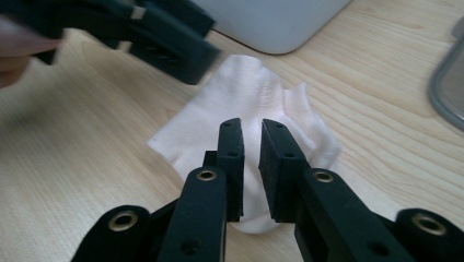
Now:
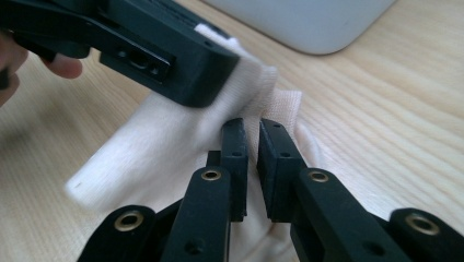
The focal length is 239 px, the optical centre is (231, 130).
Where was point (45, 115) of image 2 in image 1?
[42, 104]
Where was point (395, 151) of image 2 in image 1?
[333, 122]
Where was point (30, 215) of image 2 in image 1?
[32, 183]
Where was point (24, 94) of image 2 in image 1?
[21, 87]
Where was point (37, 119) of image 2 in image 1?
[35, 107]
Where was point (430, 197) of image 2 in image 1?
[356, 152]
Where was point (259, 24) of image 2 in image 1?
[228, 30]
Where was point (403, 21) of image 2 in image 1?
[341, 30]
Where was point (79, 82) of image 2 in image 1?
[72, 77]
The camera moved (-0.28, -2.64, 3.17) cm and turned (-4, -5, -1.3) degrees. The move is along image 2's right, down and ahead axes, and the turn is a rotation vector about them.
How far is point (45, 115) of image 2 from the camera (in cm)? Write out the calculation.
In image 1: (42, 104)
Lens distortion: small
With the camera's turn undone = (42, 104) rotated by (4, 5, 1.3) degrees = (73, 85)
Disparity in y = 85 - 115 = -30 px
Pixels from centre = 85 - 130 = -45 px
Depth = (focal length · move down - pixels from centre · move ahead) / disparity = (239 · (-2.64) - (-45) · 3.17) / (-30) = (-630.96 - (-142.65)) / (-30) = -488.31 / (-30) = 16.3 cm
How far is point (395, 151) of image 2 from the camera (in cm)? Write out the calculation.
In image 1: (333, 122)
Lens distortion: small
With the camera's turn undone = (333, 122) rotated by (4, 5, 1.3) degrees = (360, 107)
Disparity in y = 107 - 151 = -44 px
Pixels from centre = 107 - 130 = -23 px
Depth = (focal length · move down - pixels from centre · move ahead) / disparity = (239 · (-2.64) - (-23) · 3.17) / (-44) = (-630.96 - (-72.91)) / (-44) = -558.05 / (-44) = 12.7 cm
